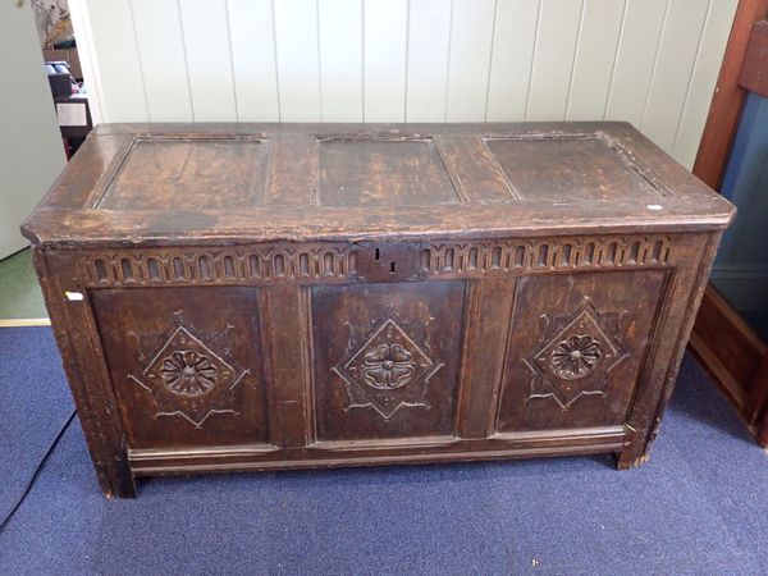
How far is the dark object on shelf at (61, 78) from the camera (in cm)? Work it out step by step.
Edges: (56, 61), (66, 98)
True span ≈ 17.8 cm
Apparent span = √((66 − 56)² + (98 − 61)²) = 38 px
Focal length ≈ 640 px
Distance from the camera = focal length × true span ÷ apparent span = 640 × 17.8 ÷ 38 = 299.8 cm
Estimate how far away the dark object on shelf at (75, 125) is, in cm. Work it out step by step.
Edges: (57, 98), (70, 158)
True span ≈ 29.6 cm
Apparent span = √((70 − 57)² + (158 − 98)²) = 61 px
Distance from the camera = focal length × true span ÷ apparent span = 640 × 29.6 ÷ 61 = 310.6 cm
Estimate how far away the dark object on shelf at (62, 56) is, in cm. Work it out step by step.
Edges: (44, 59), (79, 59)
True span ≈ 19.5 cm
Apparent span = 79 − 44 = 35 px
Distance from the camera = focal length × true span ÷ apparent span = 640 × 19.5 ÷ 35 = 356.6 cm
